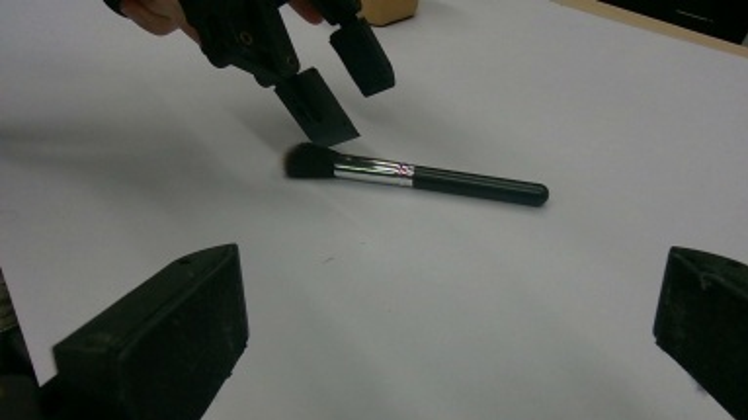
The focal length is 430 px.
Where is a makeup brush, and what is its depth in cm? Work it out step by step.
Pixel: (315, 161)
Endpoints: (286, 158), (548, 190)
Size in pixels = sqrt((548 - 286)**2 + (190 - 158)**2) = 264 px
Actual size ~ 14.8 cm
Distance = focal length * actual size / size in pixels = 430 * 14.8 / 264 = 24.1 cm
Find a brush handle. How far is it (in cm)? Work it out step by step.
Pixel: (436, 180)
Endpoints: (415, 176), (548, 196)
Size in pixels = sqrt((548 - 415)**2 + (196 - 176)**2) = 134 px
Actual size ~ 7.3 cm
Distance = focal length * actual size / size in pixels = 430 * 7.3 / 134 = 23.4 cm
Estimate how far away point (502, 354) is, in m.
0.173
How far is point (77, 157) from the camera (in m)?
0.261
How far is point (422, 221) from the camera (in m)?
0.225
